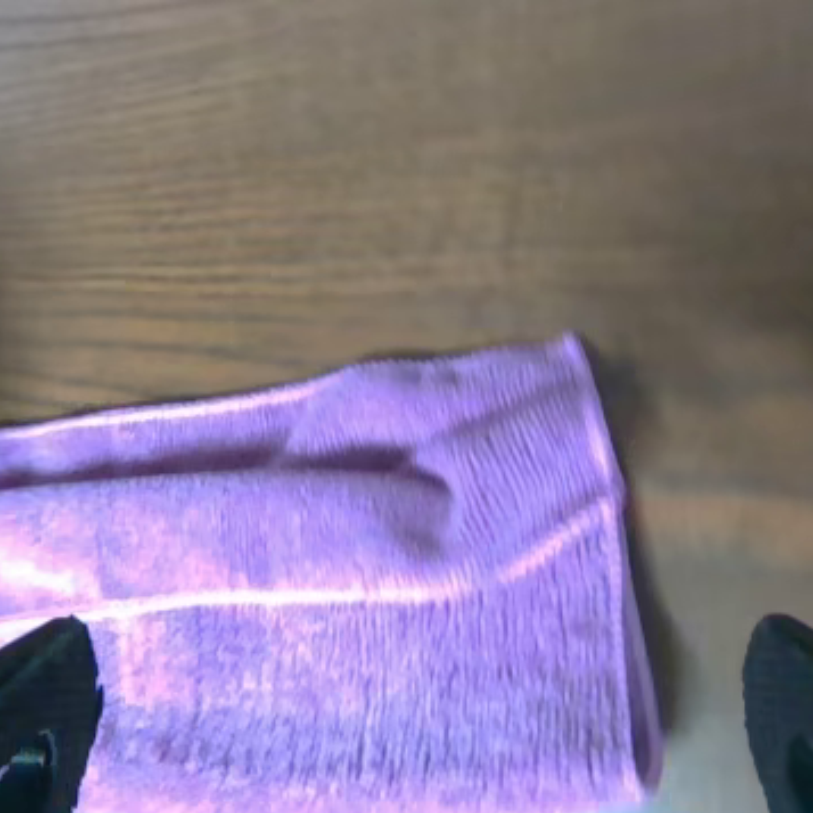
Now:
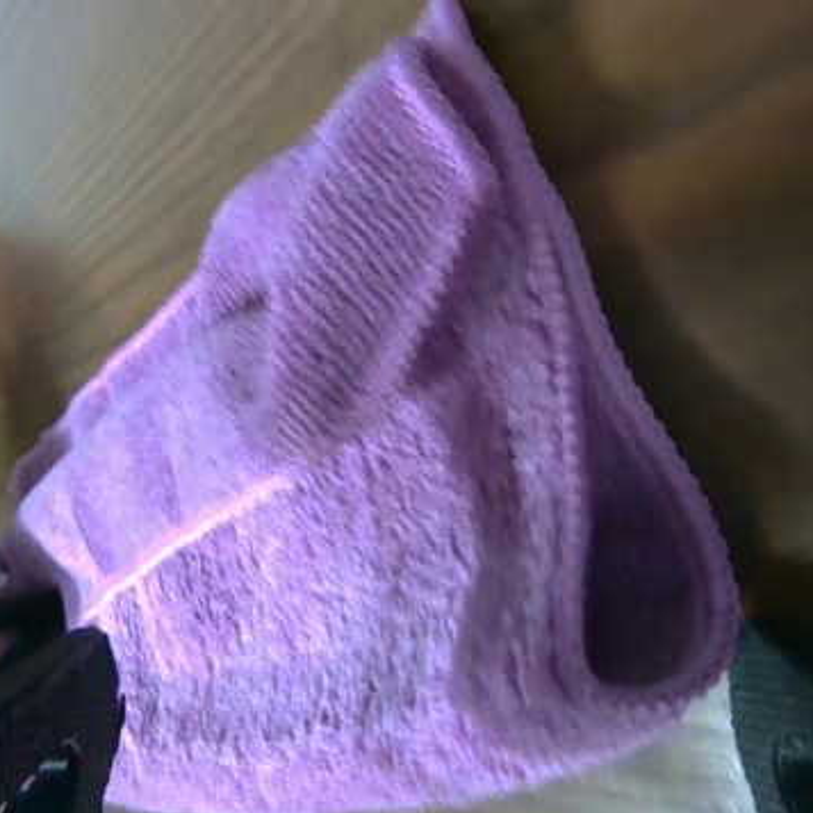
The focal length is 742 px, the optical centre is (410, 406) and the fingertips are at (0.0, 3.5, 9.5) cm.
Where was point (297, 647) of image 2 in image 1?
[323, 706]
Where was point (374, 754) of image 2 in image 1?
[438, 797]
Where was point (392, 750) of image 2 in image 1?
[461, 796]
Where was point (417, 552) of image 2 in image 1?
[472, 667]
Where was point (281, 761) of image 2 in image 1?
[317, 790]
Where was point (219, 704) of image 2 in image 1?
[215, 735]
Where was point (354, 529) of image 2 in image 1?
[409, 638]
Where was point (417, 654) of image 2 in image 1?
[477, 735]
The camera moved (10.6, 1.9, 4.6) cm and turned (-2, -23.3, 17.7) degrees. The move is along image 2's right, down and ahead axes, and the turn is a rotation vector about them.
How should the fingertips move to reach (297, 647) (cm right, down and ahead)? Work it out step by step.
In image 1: (323, 706)
Lens distortion: small
Without the rotation = (323, 706) rotated by (2, 23.3, -17.7) degrees = (724, 658)
Disparity in x = 724 - 297 = 427 px
Pixels from centre = 724 - 410 = 314 px
Depth = (focal length · move right - pixels from centre · move ahead) / disparity = (742 · 10.6 - 314 · 4.6) / 427 = (7865.2 - 1444.4) / 427 = 6420.8 / 427 = 15.0 cm
Right of the camera = (x - centre x) · depth / focal length = (297 - 410) · 15.0 / 742 = -2.3 cm
Down from the camera = (y - centre y) · depth / focal length = (647 - 406) · 15.0 / 742 = 4.9 cm
From the fingertips = (right, down, depth) - fingertips = (-2.3, 4.9, 15.0) - (0.0, 3.5, 9.5) = (-2.3, 1.4, 5.5) cm
Between the fingers? no
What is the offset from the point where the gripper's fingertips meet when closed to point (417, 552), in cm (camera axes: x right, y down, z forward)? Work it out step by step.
In image 1: (472, 667)
Lens distortion: small
Without the rotation = (472, 667) rotated by (2, 23.3, -17.7) degrees = (887, 589)
Disparity in x = 887 - 417 = 470 px
Pixels from centre = 887 - 410 = 477 px
Depth = (focal length · move right - pixels from centre · move ahead) / disparity = (742 · 10.6 - 477 · 4.6) / 470 = (7865.2 - 2194.2) / 470 = 5671 / 470 = 12.1 cm
Right of the camera = (x - centre x) · depth / focal length = (417 - 410) · 12.1 / 742 = 0.1 cm
Down from the camera = (y - centre y) · depth / focal length = (552 - 406) · 12.1 / 742 = 2.4 cm
From the fingertips = (right, down, depth) - fingertips = (0.1, 2.4, 12.1) - (0.0, 3.5, 9.5) = (0.1, -1.1, 2.6) cm
Between the fingers? no
